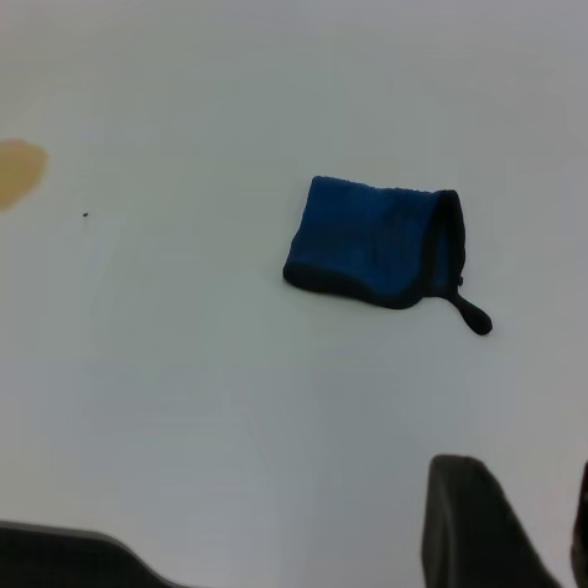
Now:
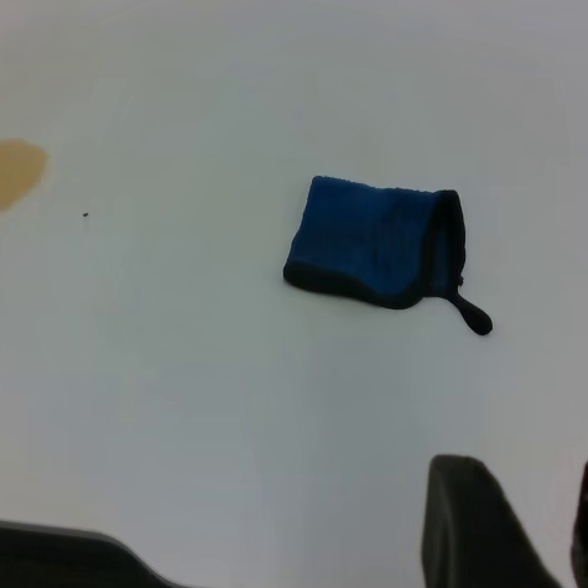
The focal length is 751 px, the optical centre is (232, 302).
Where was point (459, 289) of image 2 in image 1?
[459, 288]
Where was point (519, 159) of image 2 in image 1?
[519, 159]
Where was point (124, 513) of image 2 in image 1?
[123, 512]
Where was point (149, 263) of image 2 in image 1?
[148, 262]
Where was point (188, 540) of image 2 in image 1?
[188, 540]
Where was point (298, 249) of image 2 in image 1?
[298, 249]
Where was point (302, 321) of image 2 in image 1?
[302, 321]
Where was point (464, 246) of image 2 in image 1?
[464, 246]
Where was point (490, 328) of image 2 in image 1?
[490, 328]
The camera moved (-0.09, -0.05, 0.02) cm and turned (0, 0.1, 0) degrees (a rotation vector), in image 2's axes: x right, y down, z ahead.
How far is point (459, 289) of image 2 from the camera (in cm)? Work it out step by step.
Match in image 1: (459, 288)
Lens distortion: small
With the camera's turn undone = (459, 288) rotated by (0, -0.1, 0) degrees = (458, 288)
Parallax in x = 458 − 459 = -1 px, too small to triangulate
Depth ≈ 56.1 cm
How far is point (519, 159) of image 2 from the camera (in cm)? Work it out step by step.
Match in image 1: (519, 159)
Lens distortion: small
With the camera's turn undone = (519, 159) rotated by (0, -0.1, 0) degrees = (517, 159)
Parallax in x = 517 − 519 = -2 px, too small to triangulate
Depth ≈ 63.1 cm
